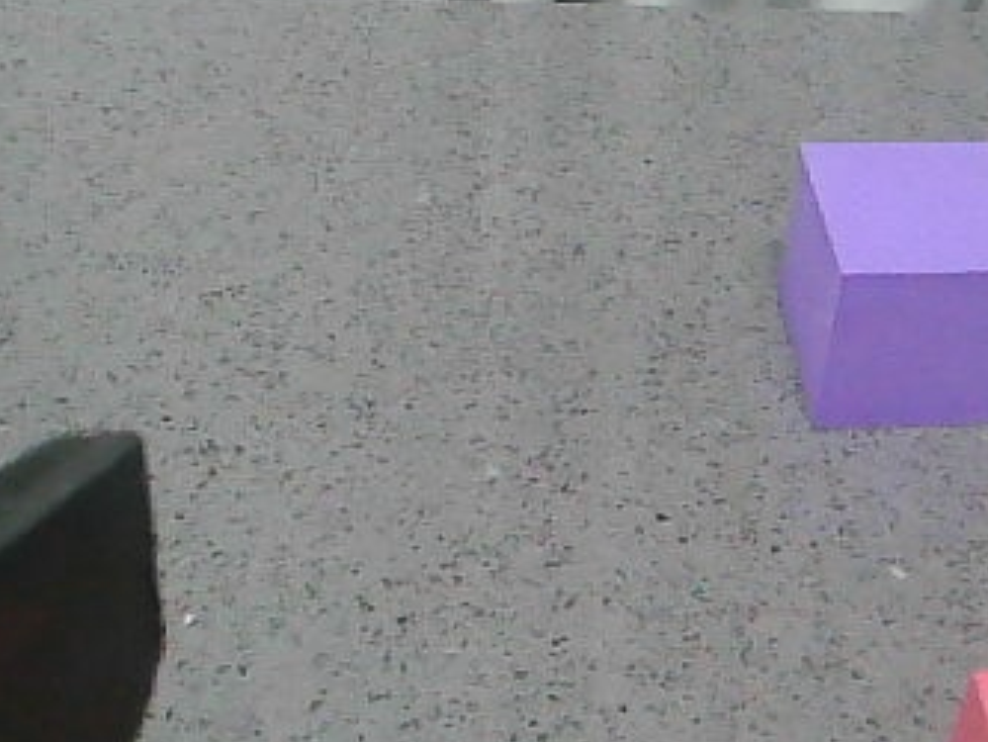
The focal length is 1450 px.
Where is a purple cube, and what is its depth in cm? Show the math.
Location: (915, 265)
Edges: (919, 143), (919, 422)
Span in the image = 422 - 143 = 279 px
Physical span ≈ 8.2 cm
Distance = focal length × physical span / span in the image = 1450 × 8.2 / 279 = 42.6 cm
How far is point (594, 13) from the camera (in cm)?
59.9
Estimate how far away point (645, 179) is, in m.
0.512
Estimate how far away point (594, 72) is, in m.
0.563
